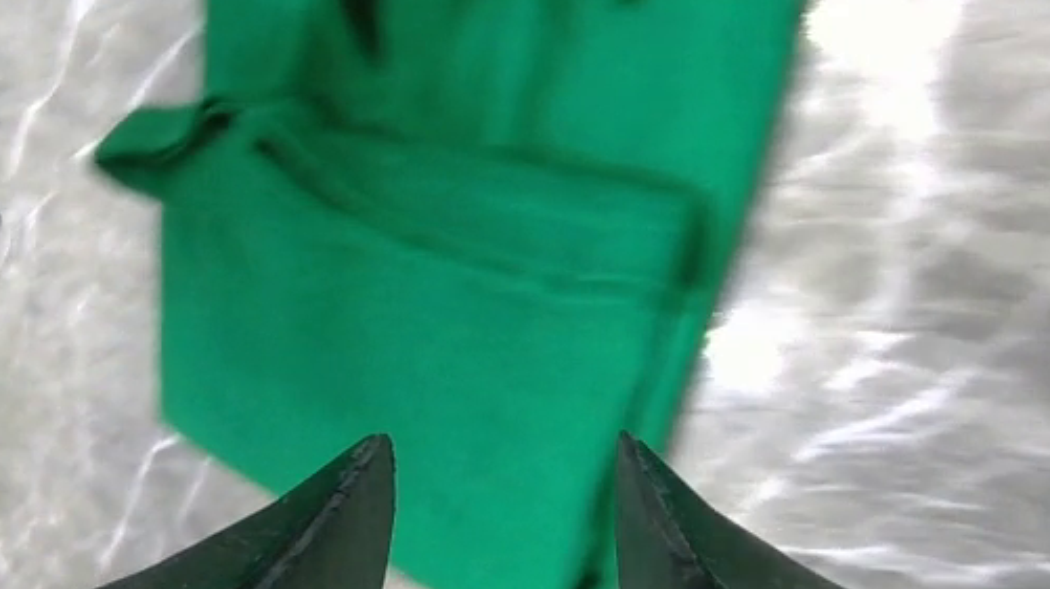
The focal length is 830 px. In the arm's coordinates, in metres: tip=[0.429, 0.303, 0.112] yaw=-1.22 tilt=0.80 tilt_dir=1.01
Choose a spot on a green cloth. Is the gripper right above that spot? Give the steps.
Green cloth: at (455, 183)
Spot straight below the gripper: (685, 348)
Error right in the picture ≈ -0.069 m
Error up in the picture ≈ 0.040 m
Picture right, in the arm's axes = (cos(yaw), sin(yaw)) = (cos(-1.22), sin(-1.22)) = (0.344, -0.939)
Picture up, in the arm's axes = (-sin(yaw), cos(yaw)) = (0.939, 0.344)
Move = error right * picture right + error up * picture up = -0.069 * (0.344, -0.939) + 0.040 * (0.939, 0.344) = (0.014, 0.079) m
Target = tip + move = (0.429, 0.303) + (0.014, 0.079) = (0.443, 0.382) m
Length of the move = sqrt(0.014^2 + 0.079^2) = 0.080 m
Lined up (within 0.02 m)? 0.080 >= 0.02, so no
